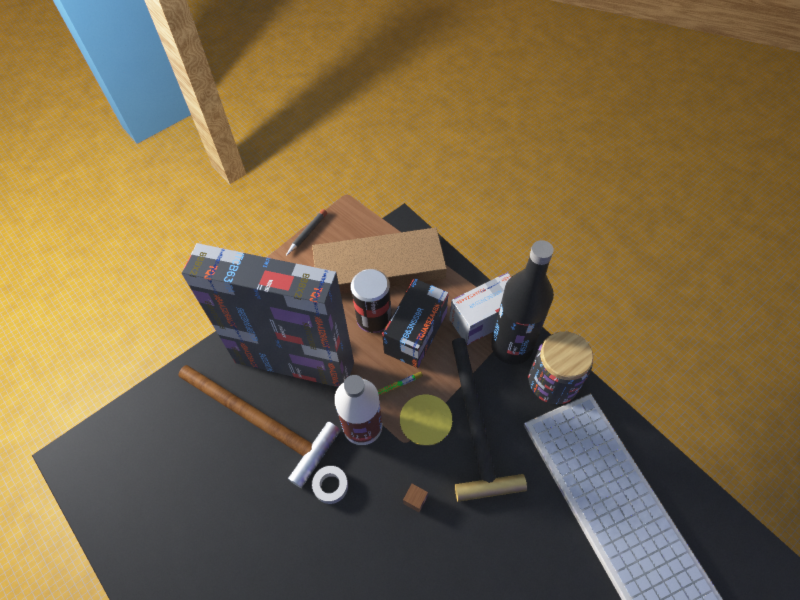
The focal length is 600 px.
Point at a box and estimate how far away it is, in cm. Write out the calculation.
Position in the image: (415, 323)
Edge pixels: (396, 358), (433, 286)
Size in pixels = sqrt((433 - 396)^2 + (358 - 286)^2) = 81 px
Actual size: about 14.3 cm
Depth = focal length * actual size / size in pixels = 600 * 14.3 / 81 = 105.9 cm
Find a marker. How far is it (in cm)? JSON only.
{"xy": [307, 230], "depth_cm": 122.5}
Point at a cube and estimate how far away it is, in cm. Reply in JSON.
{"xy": [415, 497], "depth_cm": 93.8}
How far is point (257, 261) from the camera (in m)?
0.84
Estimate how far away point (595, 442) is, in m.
0.99
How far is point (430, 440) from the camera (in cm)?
100.8
